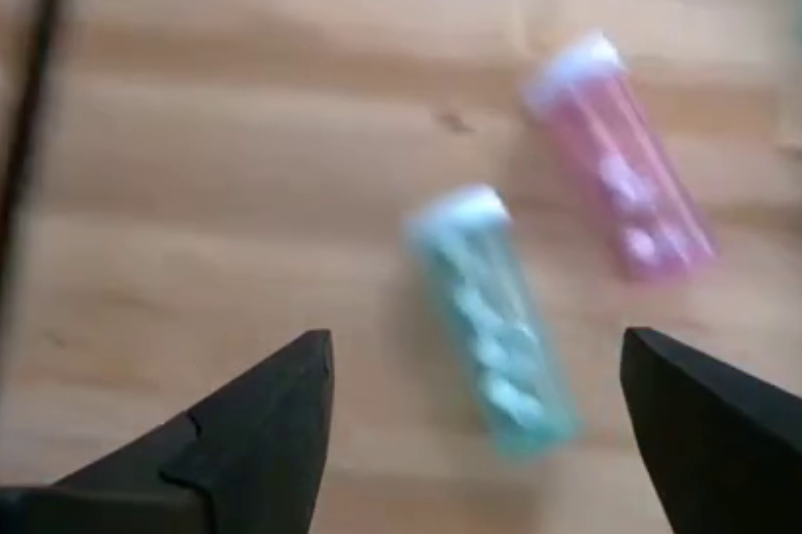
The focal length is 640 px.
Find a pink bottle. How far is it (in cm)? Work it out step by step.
Location: (581, 98)
Opposite edges: (560, 55), (673, 274)
Span in the image = √((673 - 560)² + (274 - 55)²) = 246 px
Real span ≈ 7.2 cm
Depth = focal length × real span / span in the image = 640 × 7.2 / 246 = 18.7 cm
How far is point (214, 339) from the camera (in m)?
0.175
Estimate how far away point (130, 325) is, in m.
0.175
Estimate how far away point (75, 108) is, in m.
0.185
